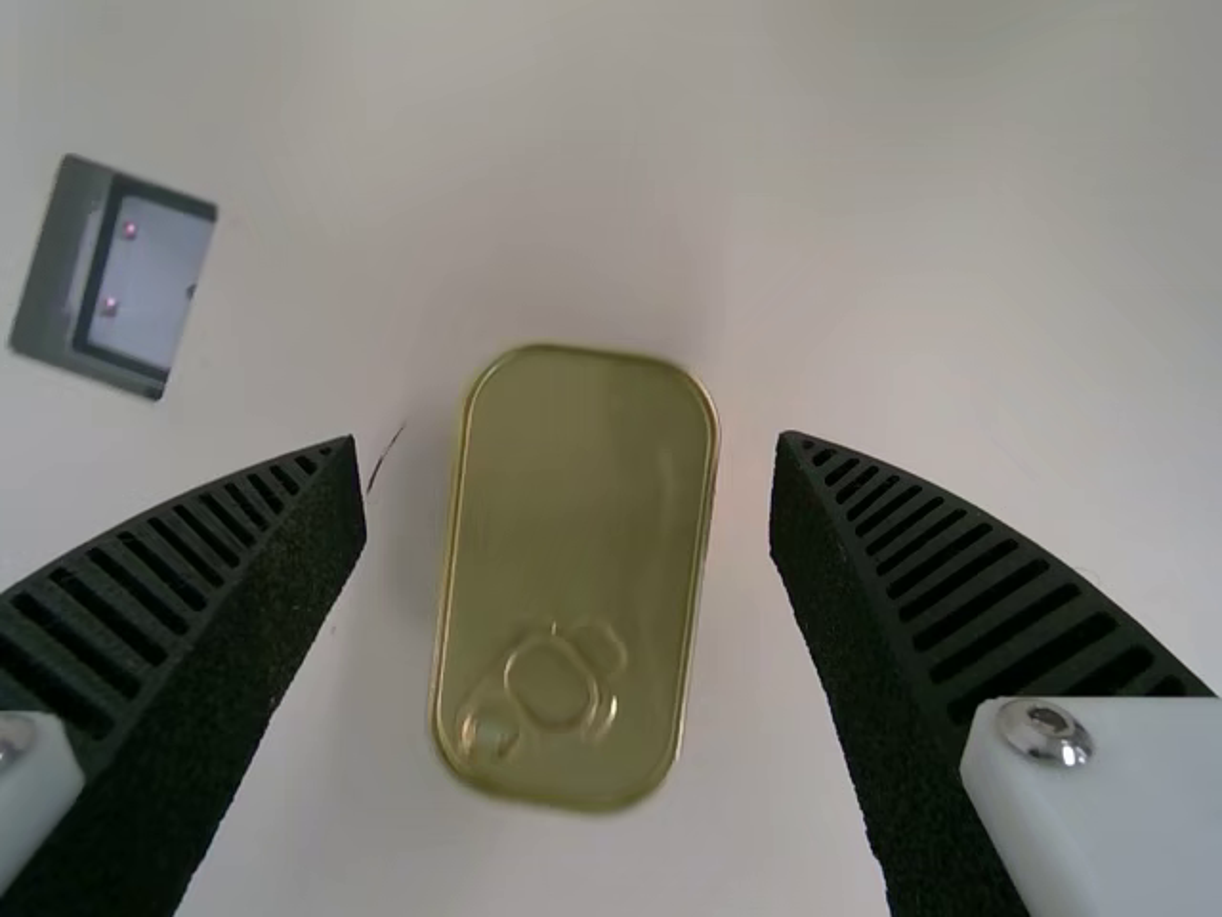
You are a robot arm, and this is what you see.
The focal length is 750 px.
Prompt: will need to grip the can located at 579,574, how wide is it
Report lengths in cm.
Response: roughly 7.1cm

Prompt: The can located at 579,574 — real length? Report lengths in cm.
Response: 12.7cm or so.

Prompt: How far does the can located at 579,574 lie from the point of view of this shot? Report lengths in cm.
Response: Close to 20.5cm.

